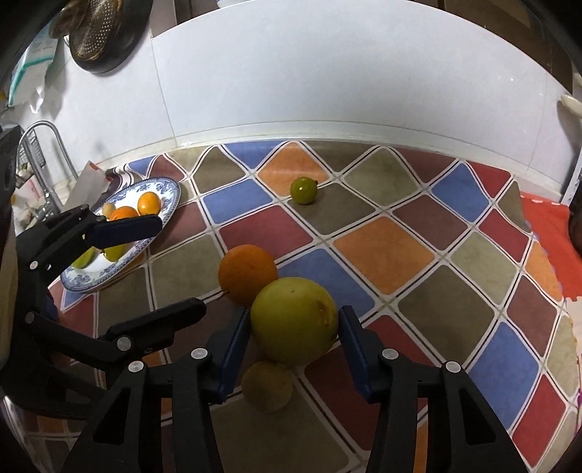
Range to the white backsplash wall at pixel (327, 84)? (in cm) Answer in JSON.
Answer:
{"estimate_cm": 21.3}
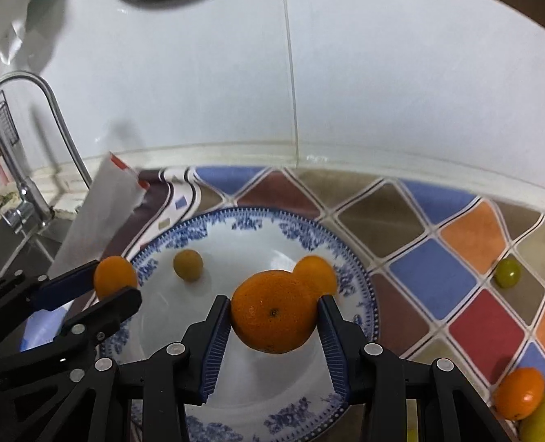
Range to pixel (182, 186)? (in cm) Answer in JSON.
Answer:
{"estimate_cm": 28.5}
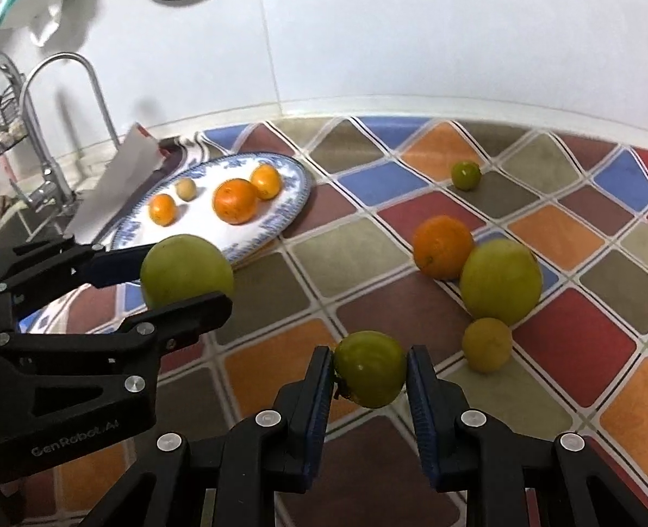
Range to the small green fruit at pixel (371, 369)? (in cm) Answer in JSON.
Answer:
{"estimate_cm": 10.4}
